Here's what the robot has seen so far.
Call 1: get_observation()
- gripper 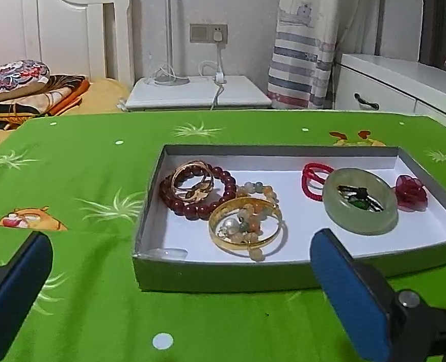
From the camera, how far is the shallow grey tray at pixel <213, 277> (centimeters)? 19.5
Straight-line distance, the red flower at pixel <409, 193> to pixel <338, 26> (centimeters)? 77.2
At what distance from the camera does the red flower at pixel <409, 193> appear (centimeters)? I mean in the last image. 28.0
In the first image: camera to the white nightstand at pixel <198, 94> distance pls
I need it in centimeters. 113.2
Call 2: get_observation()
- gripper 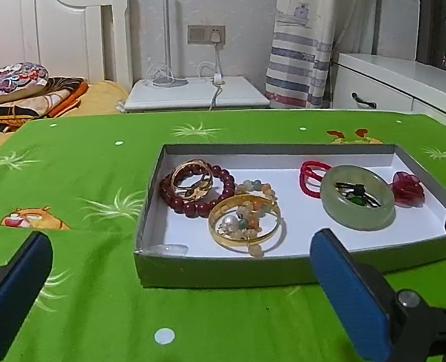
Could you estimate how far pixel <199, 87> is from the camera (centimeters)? 124.5
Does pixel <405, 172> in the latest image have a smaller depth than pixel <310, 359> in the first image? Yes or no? no
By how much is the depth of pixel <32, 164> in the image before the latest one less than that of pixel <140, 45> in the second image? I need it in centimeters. 95.4
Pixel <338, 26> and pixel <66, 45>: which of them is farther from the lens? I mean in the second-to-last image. pixel <66, 45>
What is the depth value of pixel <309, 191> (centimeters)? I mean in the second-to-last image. 30.6
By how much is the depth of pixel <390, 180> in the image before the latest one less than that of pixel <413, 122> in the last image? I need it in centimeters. 18.9
